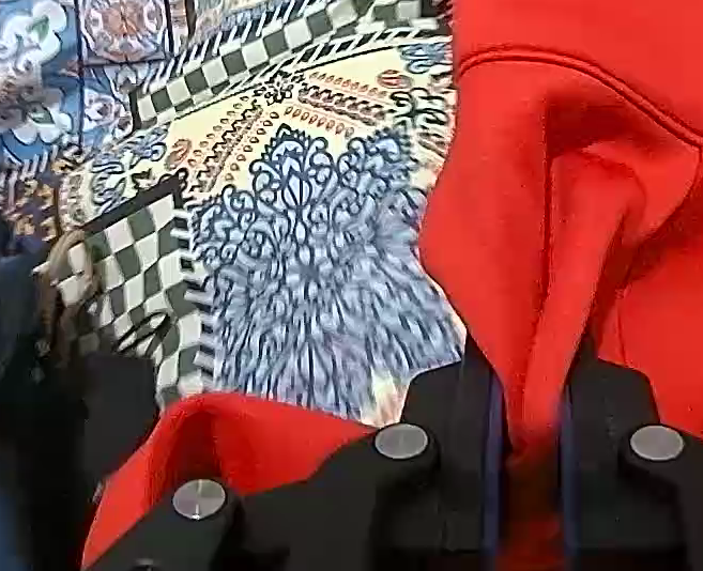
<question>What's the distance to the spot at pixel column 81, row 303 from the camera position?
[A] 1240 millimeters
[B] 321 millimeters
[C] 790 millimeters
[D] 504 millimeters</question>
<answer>[B]</answer>
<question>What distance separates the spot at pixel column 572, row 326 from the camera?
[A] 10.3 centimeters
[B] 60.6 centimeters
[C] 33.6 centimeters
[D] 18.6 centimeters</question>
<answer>[A]</answer>
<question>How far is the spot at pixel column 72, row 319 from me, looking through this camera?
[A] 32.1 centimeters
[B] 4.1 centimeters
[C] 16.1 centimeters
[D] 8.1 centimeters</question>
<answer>[A]</answer>
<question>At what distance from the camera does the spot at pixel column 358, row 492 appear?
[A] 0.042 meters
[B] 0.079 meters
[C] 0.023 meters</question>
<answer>[B]</answer>
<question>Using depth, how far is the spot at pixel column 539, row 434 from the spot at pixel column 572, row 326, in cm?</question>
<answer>2.0 centimeters</answer>
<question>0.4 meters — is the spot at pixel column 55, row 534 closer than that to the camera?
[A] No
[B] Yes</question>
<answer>[B]</answer>
